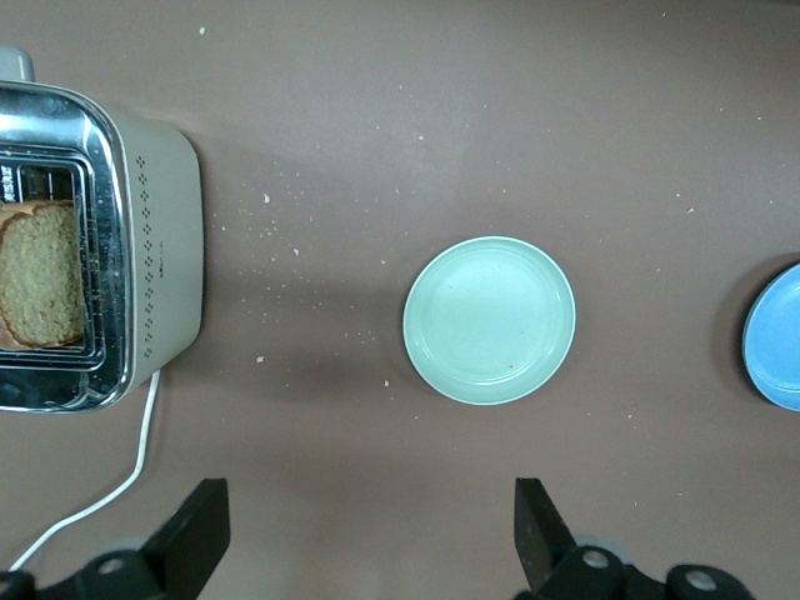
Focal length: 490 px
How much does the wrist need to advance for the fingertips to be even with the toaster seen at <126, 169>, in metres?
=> For the fingertips to be even with the toaster seen at <126, 169>, the arm must advance 0.207 metres.
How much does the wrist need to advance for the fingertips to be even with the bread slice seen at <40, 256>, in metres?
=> For the fingertips to be even with the bread slice seen at <40, 256>, the arm must advance 0.186 metres.
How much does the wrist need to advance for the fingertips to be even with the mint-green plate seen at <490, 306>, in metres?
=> For the fingertips to be even with the mint-green plate seen at <490, 306>, the arm must advance 0.402 metres.
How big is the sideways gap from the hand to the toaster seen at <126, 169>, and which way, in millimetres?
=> Seen from the wrist camera, the toaster seen at <126, 169> is offset from the fingertips by 197 millimetres to the left.
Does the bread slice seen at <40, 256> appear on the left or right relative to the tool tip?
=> Relative to the end effector, the bread slice seen at <40, 256> falls on the left.
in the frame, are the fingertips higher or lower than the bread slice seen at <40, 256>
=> In the frame, the fingertips appear lower than the bread slice seen at <40, 256>.
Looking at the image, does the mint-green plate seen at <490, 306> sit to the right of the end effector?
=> yep
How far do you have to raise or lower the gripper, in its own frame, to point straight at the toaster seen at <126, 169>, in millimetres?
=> The TCP, moving up or down in the tool frame to center on the toaster seen at <126, 169>, needs to go 146 millimetres up.
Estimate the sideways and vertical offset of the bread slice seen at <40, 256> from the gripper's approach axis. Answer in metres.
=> The sideways and vertical offset from the gripper's axis to the bread slice seen at <40, 256> is 0.250 metres to the left and 0.081 metres up.
